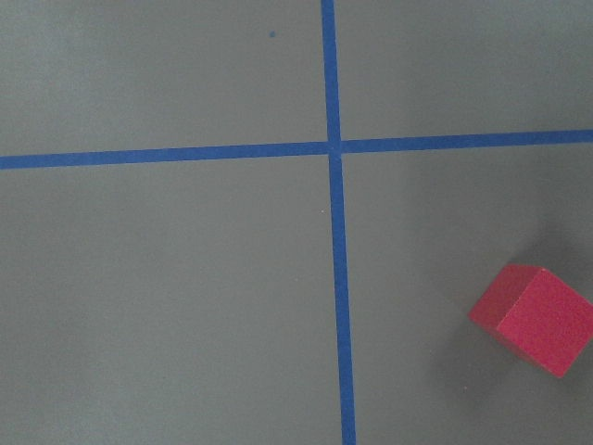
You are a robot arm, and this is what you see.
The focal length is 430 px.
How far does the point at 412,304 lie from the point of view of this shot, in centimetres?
32.3 centimeters, roughly.
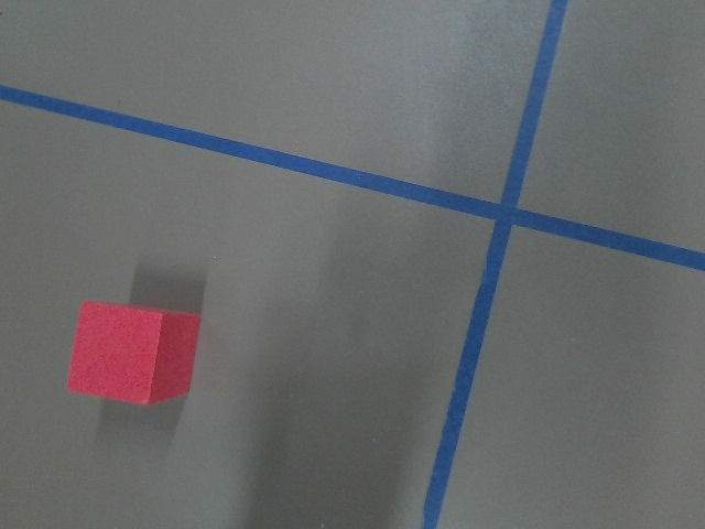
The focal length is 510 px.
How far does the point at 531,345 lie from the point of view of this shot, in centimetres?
30.2 centimeters, roughly.
